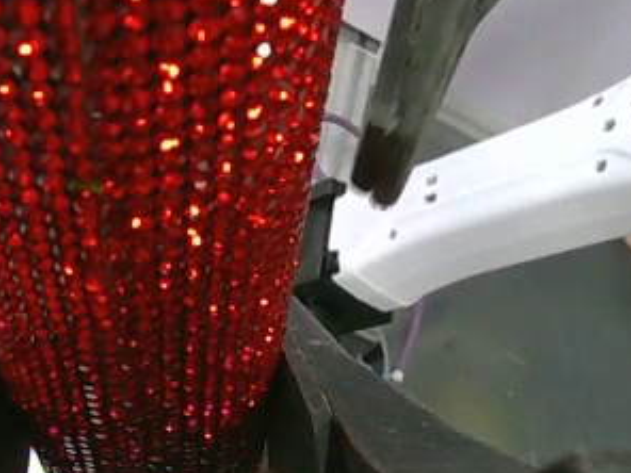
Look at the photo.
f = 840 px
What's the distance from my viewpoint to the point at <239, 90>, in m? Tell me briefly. The distance from the camera to the point at <239, 90> is 0.068 meters.
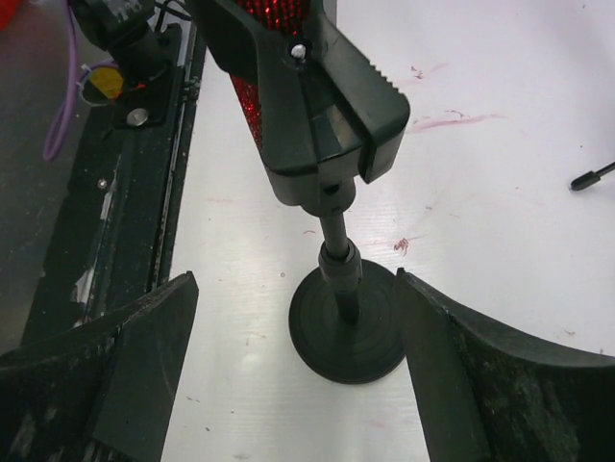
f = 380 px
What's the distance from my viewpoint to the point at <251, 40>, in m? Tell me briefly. The distance from the camera to the point at <251, 40> is 0.096 meters.
